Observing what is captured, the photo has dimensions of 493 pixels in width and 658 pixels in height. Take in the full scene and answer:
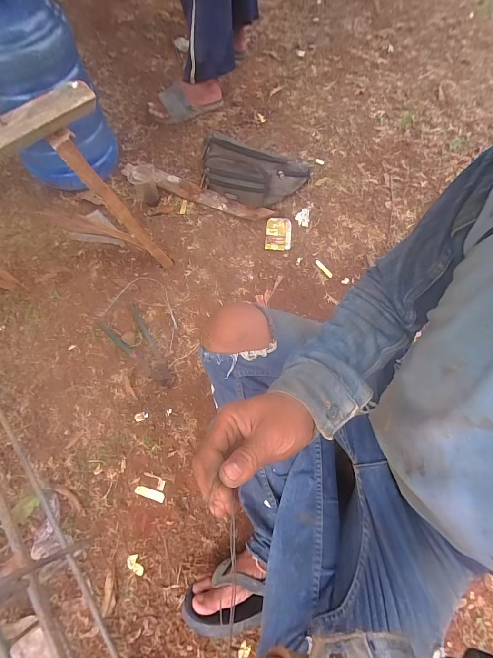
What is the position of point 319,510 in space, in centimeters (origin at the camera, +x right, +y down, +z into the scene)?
(10.7, 26.9, 45.4)

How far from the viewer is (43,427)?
0.649m

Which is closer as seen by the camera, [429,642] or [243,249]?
[429,642]

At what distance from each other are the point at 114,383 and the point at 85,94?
1.703 feet

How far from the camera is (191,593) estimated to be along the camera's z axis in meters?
0.474

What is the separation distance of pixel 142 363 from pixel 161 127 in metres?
0.793

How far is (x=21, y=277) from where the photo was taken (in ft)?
2.574

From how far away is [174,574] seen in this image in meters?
0.544

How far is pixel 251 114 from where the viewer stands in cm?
103.1

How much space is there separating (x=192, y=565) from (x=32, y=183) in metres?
1.077

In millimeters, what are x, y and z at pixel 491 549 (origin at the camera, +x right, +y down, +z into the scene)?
(176, 158, 220)

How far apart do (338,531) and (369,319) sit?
1.057 ft

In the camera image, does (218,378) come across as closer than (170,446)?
Yes

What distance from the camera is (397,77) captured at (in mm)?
1114

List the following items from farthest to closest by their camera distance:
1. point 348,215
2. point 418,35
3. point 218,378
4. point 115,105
point 418,35 > point 115,105 > point 348,215 > point 218,378

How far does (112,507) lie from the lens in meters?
0.585

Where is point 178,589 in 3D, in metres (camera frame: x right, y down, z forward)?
(-0.119, 0.454, 0.535)

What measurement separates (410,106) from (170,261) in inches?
38.59

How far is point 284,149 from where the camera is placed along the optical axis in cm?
97.2

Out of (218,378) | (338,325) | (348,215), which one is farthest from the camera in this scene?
(348,215)

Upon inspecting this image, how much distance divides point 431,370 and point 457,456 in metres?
0.071

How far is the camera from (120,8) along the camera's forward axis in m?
1.267

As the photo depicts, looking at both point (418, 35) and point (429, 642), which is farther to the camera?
point (418, 35)
